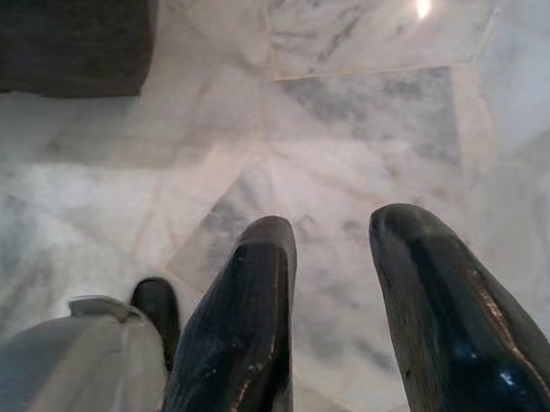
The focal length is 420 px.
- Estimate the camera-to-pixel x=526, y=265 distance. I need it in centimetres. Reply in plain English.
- Pixel x=526, y=265 appears at a camera distance of 68.2 centimeters.
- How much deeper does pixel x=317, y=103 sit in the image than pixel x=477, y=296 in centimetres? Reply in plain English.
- In this image, pixel x=317, y=103 is behind pixel x=477, y=296 by roughly 58.5 centimeters.
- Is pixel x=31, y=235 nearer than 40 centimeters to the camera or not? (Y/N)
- N
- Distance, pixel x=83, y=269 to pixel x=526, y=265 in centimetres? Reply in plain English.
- The direct distance between pixel x=83, y=269 and pixel x=526, y=265 works out to 70.6 centimeters.
